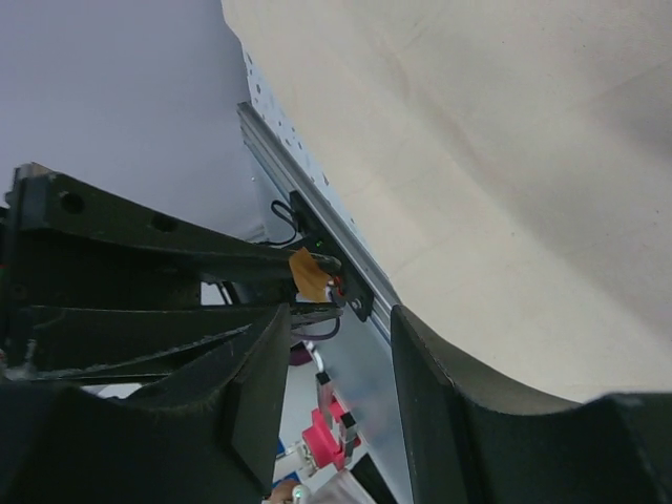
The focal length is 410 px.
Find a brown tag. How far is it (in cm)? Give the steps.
Position in the image: (311, 280)
Endpoints: (291, 257), (326, 297)
Size in the image = sqrt((326 - 291)^2 + (297 - 257)^2) = 53 px
Real size: about 2.3 cm
Distance = focal length * real size / size in the image = 410 * 2.3 / 53 = 17.8 cm
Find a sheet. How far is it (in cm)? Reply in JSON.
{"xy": [488, 135], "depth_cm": 21.8}
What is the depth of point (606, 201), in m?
0.174
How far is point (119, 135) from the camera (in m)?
0.591
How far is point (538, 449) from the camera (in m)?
0.045
